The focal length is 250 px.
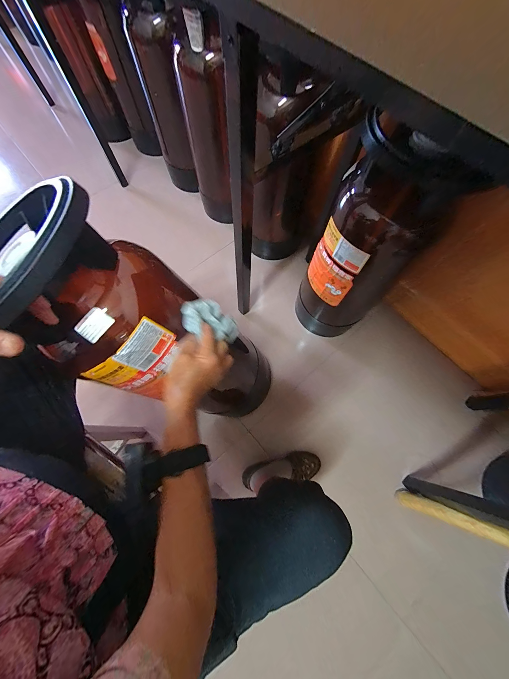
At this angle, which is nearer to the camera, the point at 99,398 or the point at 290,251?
the point at 99,398

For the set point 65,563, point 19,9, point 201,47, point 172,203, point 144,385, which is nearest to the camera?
point 65,563

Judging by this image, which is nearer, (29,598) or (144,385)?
(29,598)

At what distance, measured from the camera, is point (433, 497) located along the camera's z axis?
0.603 metres

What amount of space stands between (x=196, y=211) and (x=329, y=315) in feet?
2.445

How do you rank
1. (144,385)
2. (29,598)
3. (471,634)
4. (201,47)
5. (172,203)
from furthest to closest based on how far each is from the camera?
(172,203) → (471,634) → (201,47) → (144,385) → (29,598)

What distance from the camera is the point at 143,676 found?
169 millimetres

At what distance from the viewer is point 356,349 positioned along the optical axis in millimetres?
903

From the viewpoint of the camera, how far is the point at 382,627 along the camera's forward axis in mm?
612

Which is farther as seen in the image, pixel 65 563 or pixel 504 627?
pixel 504 627

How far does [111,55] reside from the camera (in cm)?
85.5

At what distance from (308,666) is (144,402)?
0.862m

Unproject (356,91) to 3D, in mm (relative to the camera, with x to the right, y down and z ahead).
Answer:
(183, -444, 441)

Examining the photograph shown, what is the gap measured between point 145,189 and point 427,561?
5.871 feet

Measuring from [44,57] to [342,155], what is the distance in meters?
1.859

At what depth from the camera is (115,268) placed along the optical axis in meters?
0.333

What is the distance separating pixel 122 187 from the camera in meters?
1.075

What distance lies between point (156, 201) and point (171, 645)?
1.285 m

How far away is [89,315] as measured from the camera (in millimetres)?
302

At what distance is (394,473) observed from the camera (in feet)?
2.449

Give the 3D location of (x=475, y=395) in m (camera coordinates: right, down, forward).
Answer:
(0.696, 0.177, 0.776)

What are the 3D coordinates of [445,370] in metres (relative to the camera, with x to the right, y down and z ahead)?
(0.662, 0.106, 0.856)

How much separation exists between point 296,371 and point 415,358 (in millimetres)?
444
